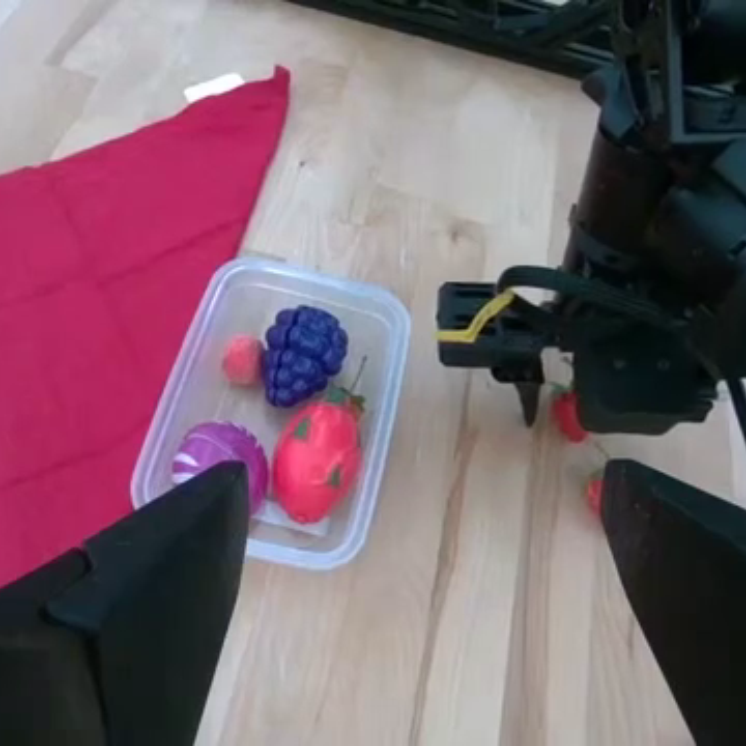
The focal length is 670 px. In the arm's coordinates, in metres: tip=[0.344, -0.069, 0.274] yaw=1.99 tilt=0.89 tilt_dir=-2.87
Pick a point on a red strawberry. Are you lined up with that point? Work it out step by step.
Red strawberry: pixel (316, 456)
Spot straight below the gripper: (297, 684)
Offset right in the picture ≈ 0.000 m
Offset up in the picture ≈ 0.107 m
Picture right, in the arm's axes = (cos(yaw), sin(yaw)) = (cos(1.99), sin(1.99)) = (-0.407, 0.913)
Picture up, in the arm's axes = (-sin(yaw), cos(yaw)) = (-0.913, -0.407)
Move = offset right × picture right + offset up × picture up = 0.000 × (-0.407, 0.913) + 0.107 × (-0.913, -0.407) = (-0.098, -0.044) m
New position = tip + move = (0.344, -0.069) + (-0.098, -0.044) = (0.246, -0.113) m
Length of the move = √((-0.098)² + (-0.044)²) = 0.107 m
Lined up (within 0.02 m)? 0.107 ≥ 0.02, so no
